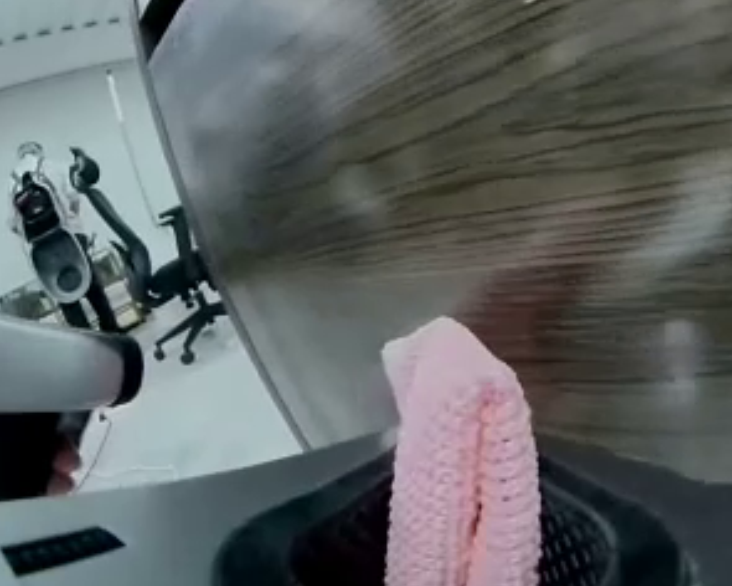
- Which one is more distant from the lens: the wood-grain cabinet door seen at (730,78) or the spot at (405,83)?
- The spot at (405,83)
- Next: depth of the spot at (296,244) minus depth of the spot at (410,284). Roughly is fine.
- About 4 centimeters
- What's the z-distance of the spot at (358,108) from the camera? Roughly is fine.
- About 11 centimeters
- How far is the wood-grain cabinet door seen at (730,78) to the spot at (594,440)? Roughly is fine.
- About 12 centimeters
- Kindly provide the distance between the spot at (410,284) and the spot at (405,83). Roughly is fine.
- About 7 centimeters
